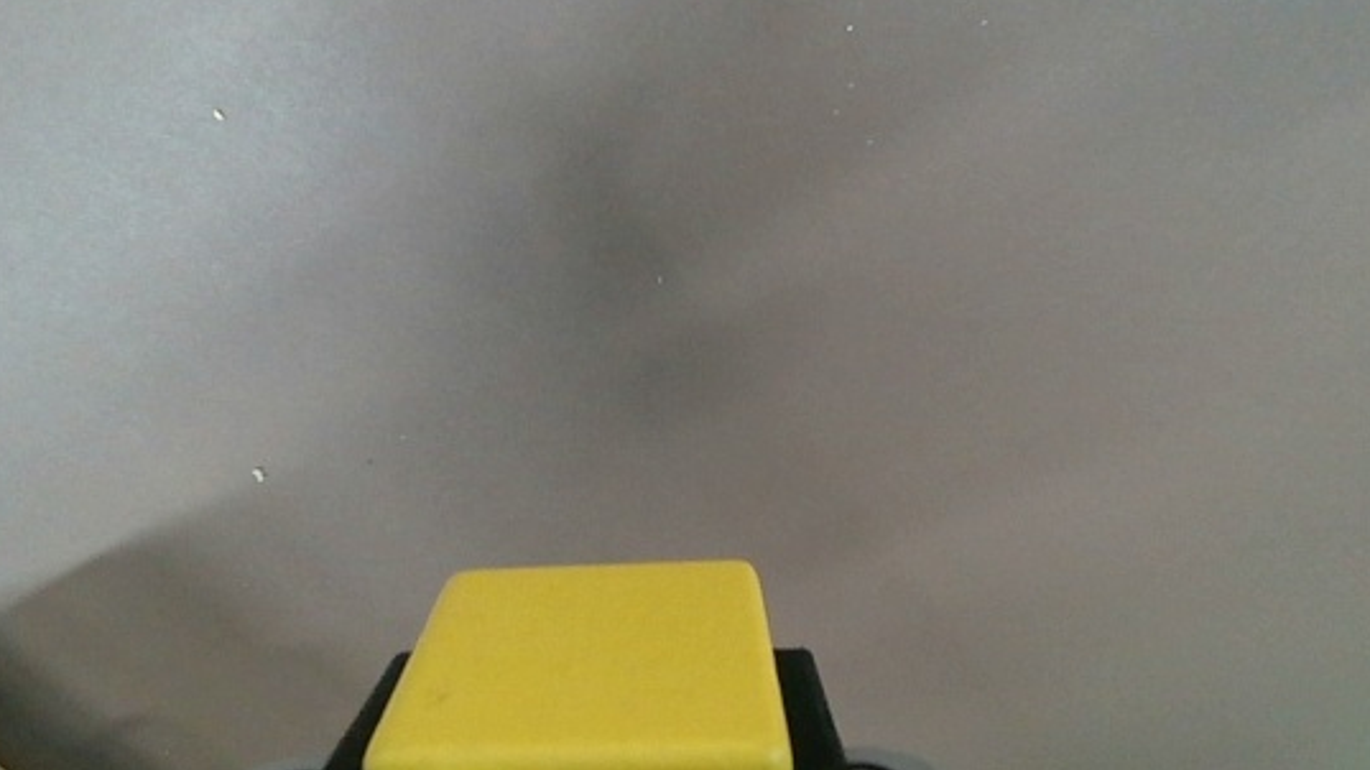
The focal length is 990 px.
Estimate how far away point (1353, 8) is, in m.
0.257
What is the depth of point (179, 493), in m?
0.418
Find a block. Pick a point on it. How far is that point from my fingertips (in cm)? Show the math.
Where the fingertips would meet: at (601, 694), depth ≈ 16.4 cm
Block: at (582, 738), depth ≈ 12.2 cm
Forward = object depth - fingertip depth = 12.2 - 16.4 = -4.2 cm
Right of the fingertips ≈ 0.0 cm
Down from the fingertips ≈ -1.0 cm
Distance = √(forward² + right² + down²) = √((-4.2)² + 0.0² + (-1.0)²) = 4.3 cm
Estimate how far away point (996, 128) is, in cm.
28.7
